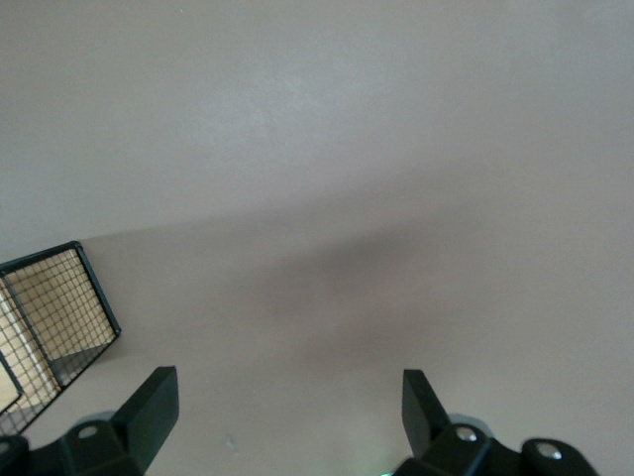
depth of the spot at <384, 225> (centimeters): 57.2
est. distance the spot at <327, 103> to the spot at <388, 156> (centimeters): 11.3
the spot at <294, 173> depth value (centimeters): 54.8
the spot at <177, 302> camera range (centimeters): 58.6
